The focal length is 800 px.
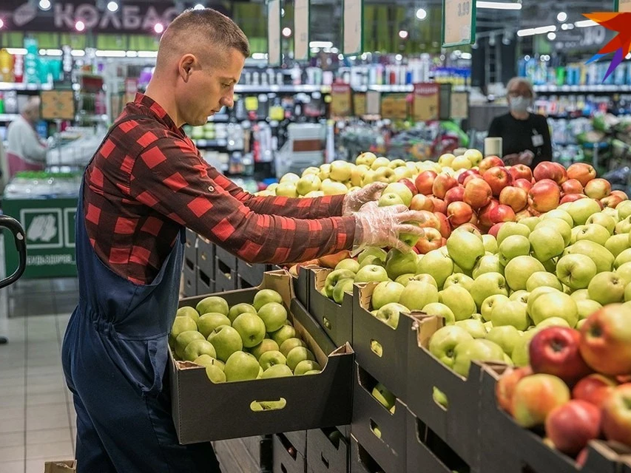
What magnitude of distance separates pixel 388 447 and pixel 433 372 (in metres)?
0.38

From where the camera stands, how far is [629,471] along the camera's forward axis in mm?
1115

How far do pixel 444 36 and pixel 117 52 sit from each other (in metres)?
9.70

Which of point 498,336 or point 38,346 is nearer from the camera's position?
point 498,336

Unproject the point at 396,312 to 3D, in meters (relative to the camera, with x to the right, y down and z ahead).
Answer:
(0.21, 0.20, 2.11)

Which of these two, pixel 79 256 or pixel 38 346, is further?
pixel 38 346

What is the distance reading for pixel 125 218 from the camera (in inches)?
86.9

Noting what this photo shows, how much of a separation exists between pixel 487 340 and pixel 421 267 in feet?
2.09

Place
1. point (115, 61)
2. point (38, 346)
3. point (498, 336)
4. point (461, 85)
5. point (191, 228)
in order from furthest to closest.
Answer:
point (461, 85) → point (115, 61) → point (38, 346) → point (191, 228) → point (498, 336)

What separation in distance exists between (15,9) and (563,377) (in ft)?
37.1

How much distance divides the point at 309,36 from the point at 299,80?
7.00 meters

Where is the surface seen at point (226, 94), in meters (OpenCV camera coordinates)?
(-0.27, -0.42, 2.39)

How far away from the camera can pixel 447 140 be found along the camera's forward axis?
30.4 ft

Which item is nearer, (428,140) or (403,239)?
(403,239)

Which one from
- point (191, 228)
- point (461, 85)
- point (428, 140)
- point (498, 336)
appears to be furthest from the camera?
point (461, 85)

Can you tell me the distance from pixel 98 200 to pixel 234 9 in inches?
398

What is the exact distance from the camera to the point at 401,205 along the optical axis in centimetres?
243

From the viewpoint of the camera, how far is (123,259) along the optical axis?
223cm

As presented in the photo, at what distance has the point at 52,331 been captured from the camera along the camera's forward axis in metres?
6.43

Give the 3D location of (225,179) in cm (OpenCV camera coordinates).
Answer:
(-32, -20, 279)

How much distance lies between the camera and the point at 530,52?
14588mm

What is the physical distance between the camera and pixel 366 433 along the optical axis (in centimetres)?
221

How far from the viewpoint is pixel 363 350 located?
2.23 meters
